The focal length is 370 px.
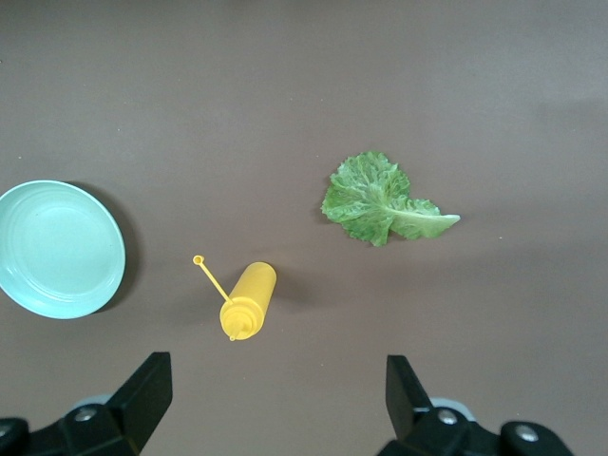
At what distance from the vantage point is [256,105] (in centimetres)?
48.6

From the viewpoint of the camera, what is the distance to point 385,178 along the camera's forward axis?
0.48 metres

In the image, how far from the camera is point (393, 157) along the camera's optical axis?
1.618 feet

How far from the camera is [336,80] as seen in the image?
0.48 metres

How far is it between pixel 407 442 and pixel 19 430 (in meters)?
0.10

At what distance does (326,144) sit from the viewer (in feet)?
1.62

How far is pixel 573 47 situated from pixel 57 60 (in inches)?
26.29

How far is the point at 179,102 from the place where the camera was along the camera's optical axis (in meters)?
0.49

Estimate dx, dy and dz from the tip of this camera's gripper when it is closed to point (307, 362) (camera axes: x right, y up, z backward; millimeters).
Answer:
(12, -142, -392)

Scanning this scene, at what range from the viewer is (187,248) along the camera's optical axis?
527 millimetres

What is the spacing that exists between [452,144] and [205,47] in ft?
1.14

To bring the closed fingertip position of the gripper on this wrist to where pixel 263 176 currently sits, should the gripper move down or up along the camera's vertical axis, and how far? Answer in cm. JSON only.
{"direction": "up", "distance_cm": 13.3}

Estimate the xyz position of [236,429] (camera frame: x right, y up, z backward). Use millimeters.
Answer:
(-112, -320, -584)

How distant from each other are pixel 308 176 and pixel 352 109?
10.5 centimetres

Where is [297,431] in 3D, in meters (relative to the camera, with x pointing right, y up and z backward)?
(-0.014, -0.322, -0.581)

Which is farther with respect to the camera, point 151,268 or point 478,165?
point 151,268

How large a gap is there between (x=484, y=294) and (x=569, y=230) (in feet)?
0.47

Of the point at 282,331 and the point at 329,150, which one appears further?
the point at 282,331

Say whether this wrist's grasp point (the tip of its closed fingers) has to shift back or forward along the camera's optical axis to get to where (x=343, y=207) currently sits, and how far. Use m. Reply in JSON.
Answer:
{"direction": "forward", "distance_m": 0.328}

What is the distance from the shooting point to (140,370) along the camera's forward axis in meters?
0.13

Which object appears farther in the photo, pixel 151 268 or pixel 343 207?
pixel 151 268

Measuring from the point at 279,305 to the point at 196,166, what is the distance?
23.0 centimetres

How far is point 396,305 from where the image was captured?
0.53m

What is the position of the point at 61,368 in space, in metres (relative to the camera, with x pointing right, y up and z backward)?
(-0.385, -0.217, -0.571)

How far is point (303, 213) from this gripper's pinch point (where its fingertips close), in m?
0.36
